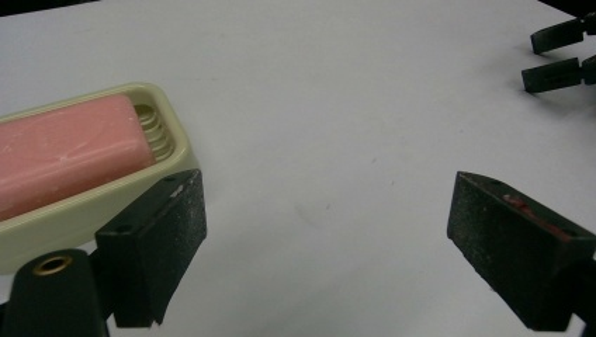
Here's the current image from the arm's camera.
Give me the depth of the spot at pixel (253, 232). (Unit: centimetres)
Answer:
Depth: 18.4 cm.
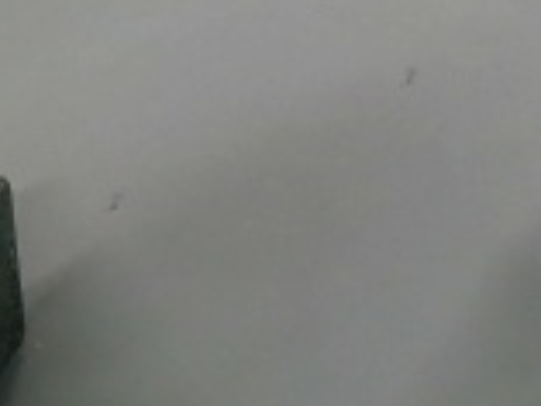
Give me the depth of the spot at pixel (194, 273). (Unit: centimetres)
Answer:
Depth: 10.5 cm.
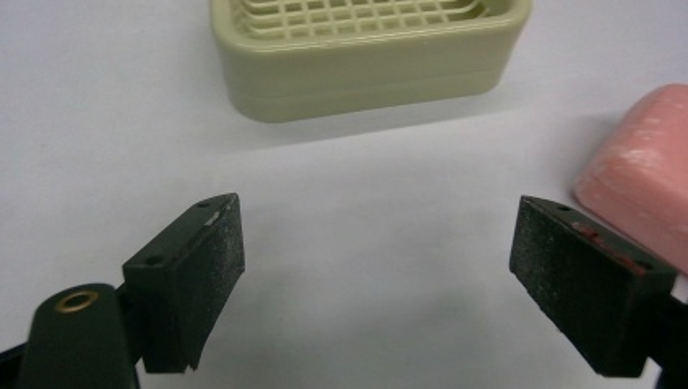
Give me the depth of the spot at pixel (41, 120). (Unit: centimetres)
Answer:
Depth: 13.7 cm.
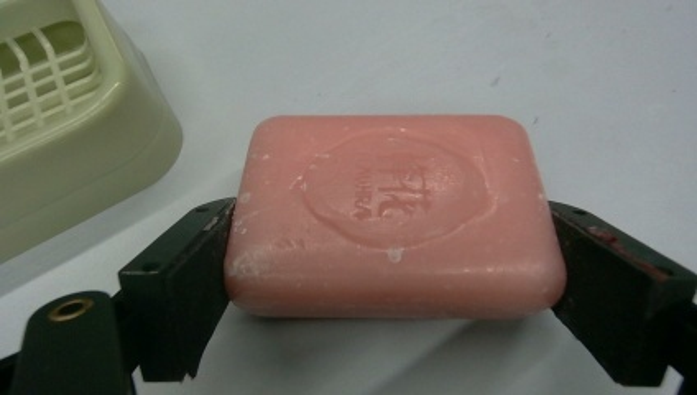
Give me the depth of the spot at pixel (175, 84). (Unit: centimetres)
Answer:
Depth: 14.8 cm.
